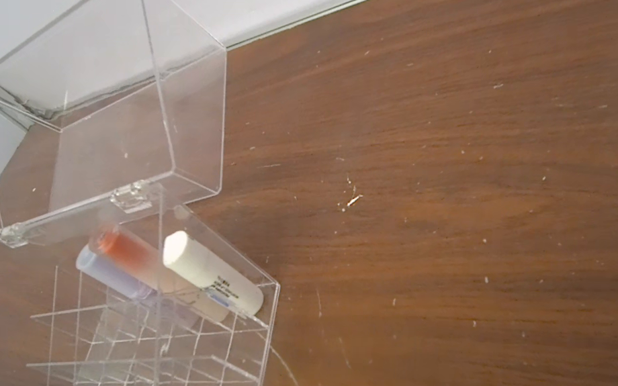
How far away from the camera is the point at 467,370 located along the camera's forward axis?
19.7 cm

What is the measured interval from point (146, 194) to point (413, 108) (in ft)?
0.583

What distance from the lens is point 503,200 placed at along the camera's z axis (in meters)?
0.236

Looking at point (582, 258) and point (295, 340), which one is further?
point (295, 340)

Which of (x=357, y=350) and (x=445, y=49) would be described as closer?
(x=357, y=350)

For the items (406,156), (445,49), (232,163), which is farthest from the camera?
(232,163)

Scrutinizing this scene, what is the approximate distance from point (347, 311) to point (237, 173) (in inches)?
6.64

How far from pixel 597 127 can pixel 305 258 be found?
6.71 inches

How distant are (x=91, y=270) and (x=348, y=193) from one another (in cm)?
16.2

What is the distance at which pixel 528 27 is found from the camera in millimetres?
294

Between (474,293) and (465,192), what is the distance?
57mm

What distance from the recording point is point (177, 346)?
297 mm

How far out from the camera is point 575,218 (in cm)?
21.2

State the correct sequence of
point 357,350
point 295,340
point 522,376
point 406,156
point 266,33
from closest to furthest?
1. point 522,376
2. point 357,350
3. point 295,340
4. point 406,156
5. point 266,33

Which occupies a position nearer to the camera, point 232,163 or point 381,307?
point 381,307

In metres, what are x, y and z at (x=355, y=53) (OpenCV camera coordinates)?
(0.038, -0.102, 0.374)

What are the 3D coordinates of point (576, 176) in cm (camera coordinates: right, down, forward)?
(13.1, -0.6, 22.3)

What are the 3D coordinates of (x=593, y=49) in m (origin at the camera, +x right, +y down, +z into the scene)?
(0.158, -0.073, 0.260)

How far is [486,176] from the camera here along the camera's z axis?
0.249 m

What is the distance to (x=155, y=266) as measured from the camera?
251 mm

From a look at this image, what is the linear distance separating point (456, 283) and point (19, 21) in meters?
0.655

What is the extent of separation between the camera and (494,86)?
28.2cm

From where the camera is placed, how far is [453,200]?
9.89 inches
